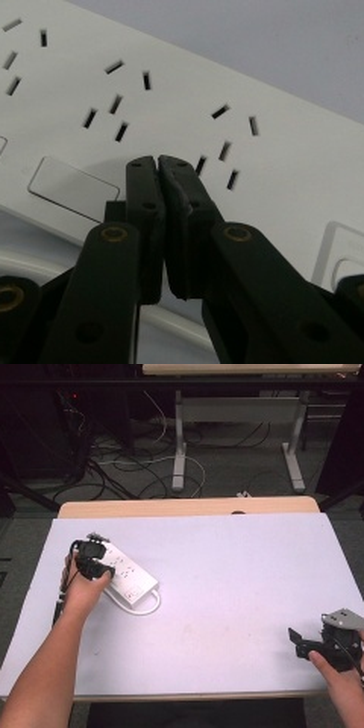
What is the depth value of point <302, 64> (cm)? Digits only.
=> 17.1
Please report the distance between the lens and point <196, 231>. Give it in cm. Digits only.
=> 7.9
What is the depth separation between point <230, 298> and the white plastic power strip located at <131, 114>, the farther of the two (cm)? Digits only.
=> 5.3
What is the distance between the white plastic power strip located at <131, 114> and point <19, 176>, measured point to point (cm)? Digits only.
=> 4.6
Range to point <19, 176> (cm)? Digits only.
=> 10.7
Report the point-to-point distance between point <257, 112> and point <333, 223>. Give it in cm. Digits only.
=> 4.8
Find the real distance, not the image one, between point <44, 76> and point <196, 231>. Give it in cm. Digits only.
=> 8.4
